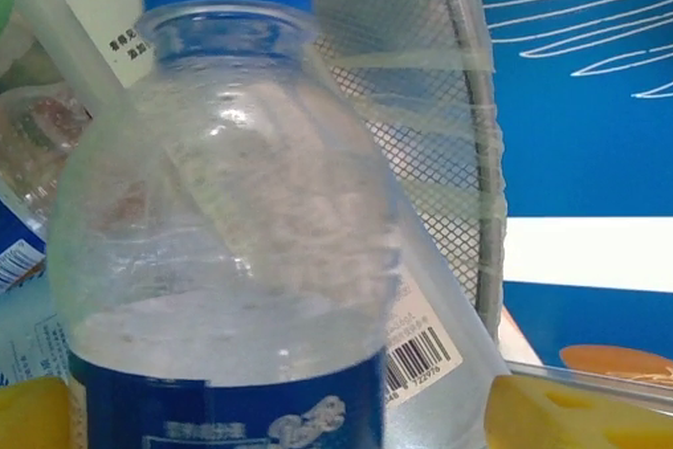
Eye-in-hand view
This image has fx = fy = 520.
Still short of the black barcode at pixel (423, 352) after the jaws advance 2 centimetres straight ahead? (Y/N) Y
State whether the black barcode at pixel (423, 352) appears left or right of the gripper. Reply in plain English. Relative to the end effector, the black barcode at pixel (423, 352) falls on the right.
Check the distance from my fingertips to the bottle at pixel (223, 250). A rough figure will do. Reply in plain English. The Euclidean distance from the gripper fingertips to the bottle at pixel (223, 250) is 0.04 metres.
